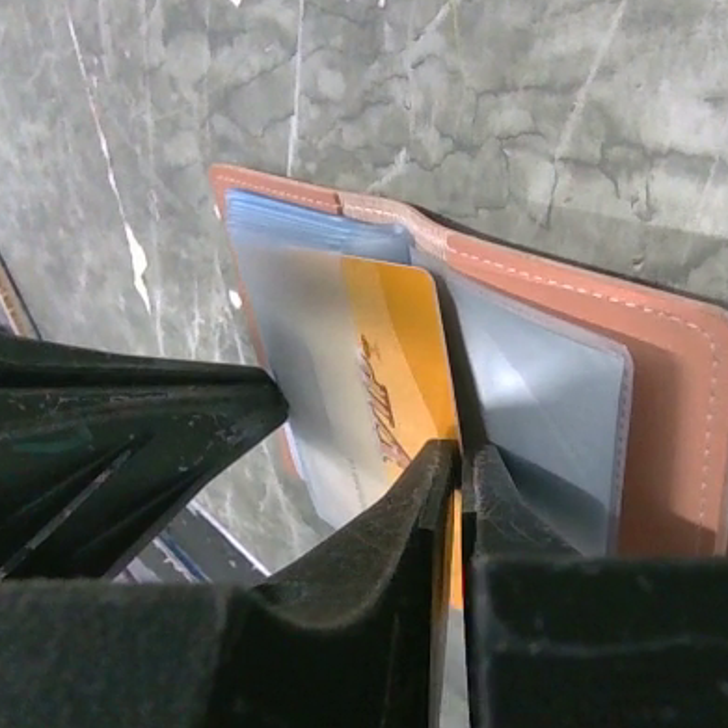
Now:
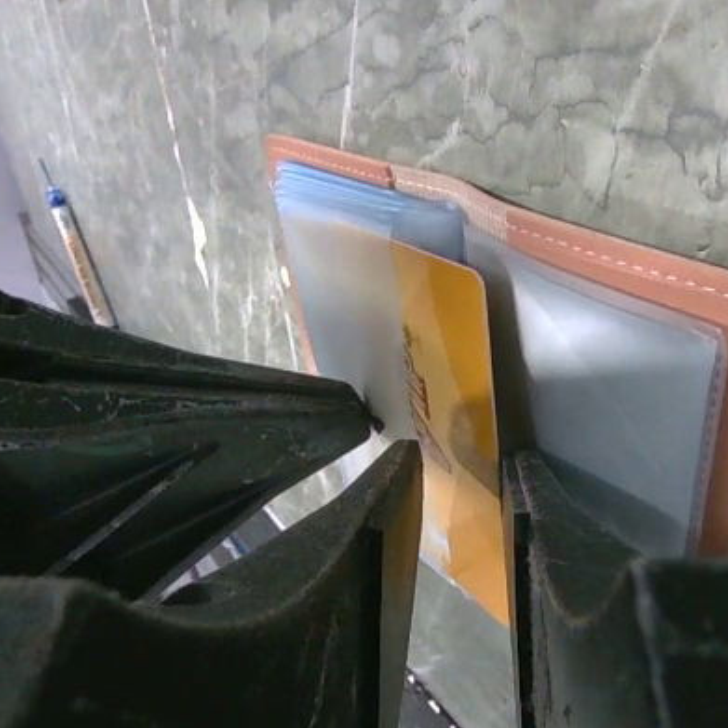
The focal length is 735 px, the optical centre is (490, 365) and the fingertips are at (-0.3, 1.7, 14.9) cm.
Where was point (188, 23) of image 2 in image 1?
[122, 53]
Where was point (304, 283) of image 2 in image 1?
[258, 306]
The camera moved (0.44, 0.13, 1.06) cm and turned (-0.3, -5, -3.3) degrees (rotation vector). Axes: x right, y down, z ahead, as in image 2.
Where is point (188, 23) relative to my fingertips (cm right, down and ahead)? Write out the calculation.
In image 1: (122, 53)
Lens distortion: small
Without the rotation = (122, 53) rotated by (0.3, 5, 3.3) degrees = (216, 42)
Parallax in x = 216 - 188 = 28 px
Pixels from centre = 216 - 490 = -274 px
Depth = (focal length · move right - pixels from centre · move ahead) / parallax = (735 · 0.44 - (-274) · 1.06) / 28 = (323.4 - (-290.44)) / 28 = 613.84 / 28 = 21.9 cm
Right of the camera = (x - centre x) · depth / focal length = (188 - 490) · 21.9 / 735 = -9.0 cm
Down from the camera = (y - centre y) · depth / focal length = (23 - 365) · 21.9 / 735 = -10.2 cm
Offset = (right, down, depth) - fingertips = (-9.0, -10.2, 21.9) - (-0.3, 1.7, 14.9) = (-8.7, -11.9, 7.0) cm
If I closed now, would that point be between the fingertips? no
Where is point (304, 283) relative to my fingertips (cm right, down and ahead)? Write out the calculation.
In image 1: (258, 306)
Lens distortion: small
Without the rotation = (258, 306) rotated by (0.3, 5, 3.3) degrees = (330, 292)
Parallax in x = 330 - 304 = 26 px
Pixels from centre = 330 - 490 = -160 px
Depth = (focal length · move right - pixels from centre · move ahead) / parallax = (735 · 0.44 - (-160) · 1.06) / 26 = (323.4 - (-169.6)) / 26 = 493 / 26 = 19.0 cm
Right of the camera = (x - centre x) · depth / focal length = (304 - 490) · 19.0 / 735 = -4.8 cm
Down from the camera = (y - centre y) · depth / focal length = (283 - 365) · 19.0 / 735 = -2.1 cm
Offset = (right, down, depth) - fingertips = (-4.8, -2.1, 19.0) - (-0.3, 1.7, 14.9) = (-4.5, -3.8, 4.1) cm
If I closed now, would that point be between the fingertips? no
